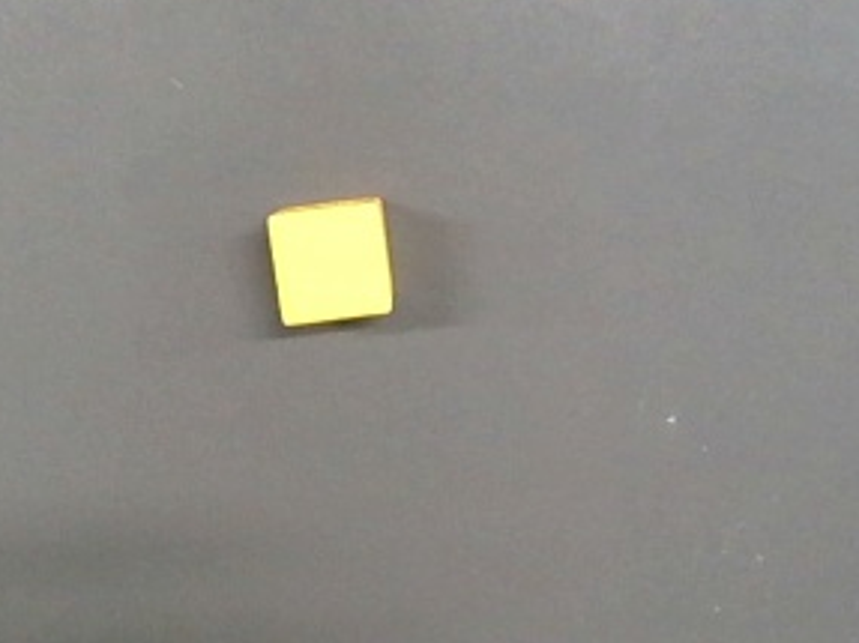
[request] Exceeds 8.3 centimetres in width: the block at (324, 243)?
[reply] nope
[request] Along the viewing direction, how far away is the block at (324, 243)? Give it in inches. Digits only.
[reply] 20.2
